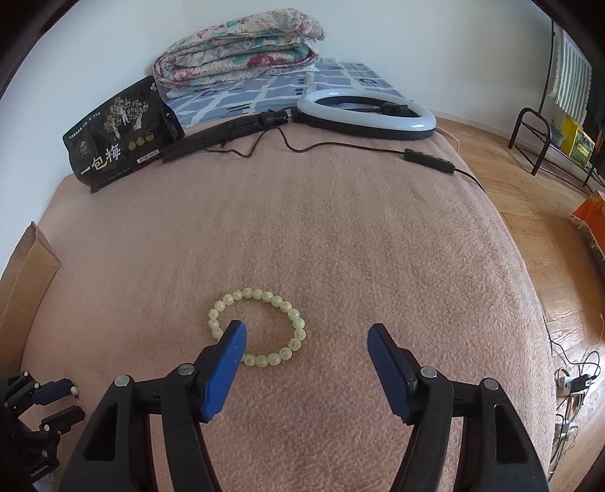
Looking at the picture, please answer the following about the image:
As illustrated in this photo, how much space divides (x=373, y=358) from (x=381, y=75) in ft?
5.178

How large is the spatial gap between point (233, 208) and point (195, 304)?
104mm

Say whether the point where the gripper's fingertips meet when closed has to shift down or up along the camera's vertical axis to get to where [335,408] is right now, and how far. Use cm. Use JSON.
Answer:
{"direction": "down", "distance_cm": 4.9}

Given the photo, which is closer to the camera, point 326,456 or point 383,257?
point 326,456

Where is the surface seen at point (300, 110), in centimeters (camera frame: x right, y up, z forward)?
(-0.6, 25.0, 32.4)

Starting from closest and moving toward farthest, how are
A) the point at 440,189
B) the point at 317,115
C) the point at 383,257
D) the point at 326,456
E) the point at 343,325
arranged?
the point at 326,456 → the point at 343,325 → the point at 383,257 → the point at 440,189 → the point at 317,115

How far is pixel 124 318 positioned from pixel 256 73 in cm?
102.0

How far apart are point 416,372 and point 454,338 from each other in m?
0.087

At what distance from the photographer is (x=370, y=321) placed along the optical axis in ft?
0.481

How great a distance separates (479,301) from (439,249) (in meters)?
0.056

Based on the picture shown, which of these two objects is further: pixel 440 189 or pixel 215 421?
pixel 440 189

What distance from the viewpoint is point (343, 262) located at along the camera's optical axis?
17.4cm

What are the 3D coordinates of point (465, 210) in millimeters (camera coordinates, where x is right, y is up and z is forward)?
(172, 55, 200)

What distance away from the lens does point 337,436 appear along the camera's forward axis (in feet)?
0.352

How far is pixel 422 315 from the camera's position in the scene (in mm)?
144

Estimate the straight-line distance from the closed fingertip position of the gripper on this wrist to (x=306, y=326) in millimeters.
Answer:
20

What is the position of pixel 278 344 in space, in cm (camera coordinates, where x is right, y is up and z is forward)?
(-1.6, -5.2, 14.2)

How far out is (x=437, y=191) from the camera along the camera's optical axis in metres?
0.217

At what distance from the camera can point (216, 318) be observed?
15.3cm

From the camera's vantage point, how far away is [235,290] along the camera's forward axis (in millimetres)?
163

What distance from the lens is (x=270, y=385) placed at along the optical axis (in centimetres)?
12.8

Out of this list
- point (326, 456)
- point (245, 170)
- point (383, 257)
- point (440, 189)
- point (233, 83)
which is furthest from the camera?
point (233, 83)

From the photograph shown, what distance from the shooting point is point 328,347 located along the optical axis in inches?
5.48

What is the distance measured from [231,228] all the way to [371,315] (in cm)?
14.0

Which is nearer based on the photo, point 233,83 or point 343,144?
point 343,144

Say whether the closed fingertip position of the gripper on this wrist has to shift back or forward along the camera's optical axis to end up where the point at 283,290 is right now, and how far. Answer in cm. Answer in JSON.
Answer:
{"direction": "forward", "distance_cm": 3.5}

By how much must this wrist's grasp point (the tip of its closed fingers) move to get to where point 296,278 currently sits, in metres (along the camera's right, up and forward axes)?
(-0.007, 0.025, 0.040)
